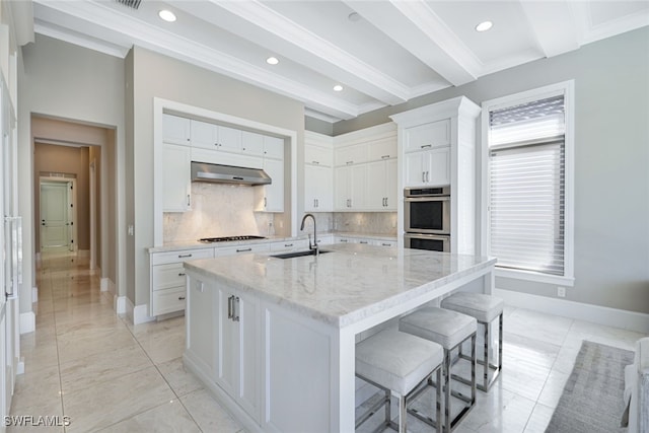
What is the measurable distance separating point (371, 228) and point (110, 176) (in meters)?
4.27

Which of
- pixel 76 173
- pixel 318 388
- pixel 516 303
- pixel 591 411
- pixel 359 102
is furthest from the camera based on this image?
pixel 76 173

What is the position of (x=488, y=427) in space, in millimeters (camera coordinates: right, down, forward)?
(974, 1254, 1810)

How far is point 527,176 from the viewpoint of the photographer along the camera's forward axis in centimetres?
393

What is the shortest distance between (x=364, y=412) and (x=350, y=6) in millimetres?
3183

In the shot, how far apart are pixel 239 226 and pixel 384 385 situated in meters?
3.92

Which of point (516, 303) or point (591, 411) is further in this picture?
point (516, 303)

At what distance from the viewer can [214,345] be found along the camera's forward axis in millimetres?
2004

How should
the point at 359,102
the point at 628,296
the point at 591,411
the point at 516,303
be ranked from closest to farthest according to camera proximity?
the point at 591,411 < the point at 628,296 < the point at 516,303 < the point at 359,102

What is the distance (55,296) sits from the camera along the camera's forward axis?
447 centimetres

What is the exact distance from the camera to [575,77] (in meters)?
3.54

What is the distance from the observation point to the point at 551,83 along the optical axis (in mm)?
3697

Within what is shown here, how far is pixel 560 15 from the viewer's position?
9.51ft

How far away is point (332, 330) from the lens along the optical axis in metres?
1.21

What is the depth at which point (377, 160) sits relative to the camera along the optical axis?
5230mm

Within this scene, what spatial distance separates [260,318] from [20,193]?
3.37m

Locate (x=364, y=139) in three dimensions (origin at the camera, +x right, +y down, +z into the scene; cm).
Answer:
(71, -137, 543)

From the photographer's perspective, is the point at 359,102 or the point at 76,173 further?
the point at 76,173

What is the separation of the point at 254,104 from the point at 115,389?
3.69m

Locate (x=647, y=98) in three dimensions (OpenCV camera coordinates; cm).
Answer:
(333, -121, 314)

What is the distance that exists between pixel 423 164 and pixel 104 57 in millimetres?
4248

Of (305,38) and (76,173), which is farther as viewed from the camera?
(76,173)

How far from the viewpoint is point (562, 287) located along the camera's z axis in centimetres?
369
